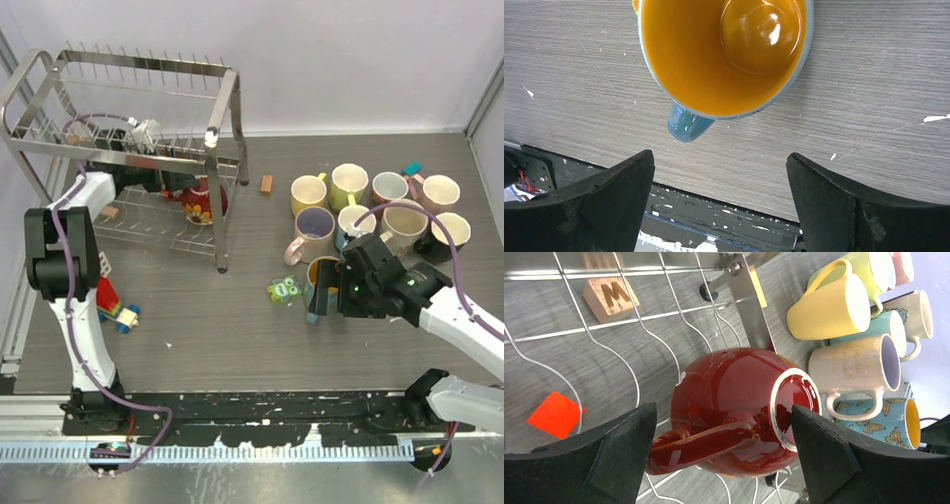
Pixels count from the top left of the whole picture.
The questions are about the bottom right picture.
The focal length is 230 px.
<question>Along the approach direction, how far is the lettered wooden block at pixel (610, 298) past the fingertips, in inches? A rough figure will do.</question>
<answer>Approx. 3 inches</answer>
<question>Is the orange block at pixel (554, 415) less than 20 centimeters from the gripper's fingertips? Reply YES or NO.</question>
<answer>YES</answer>
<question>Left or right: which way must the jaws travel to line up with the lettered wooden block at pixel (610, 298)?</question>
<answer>Left</answer>
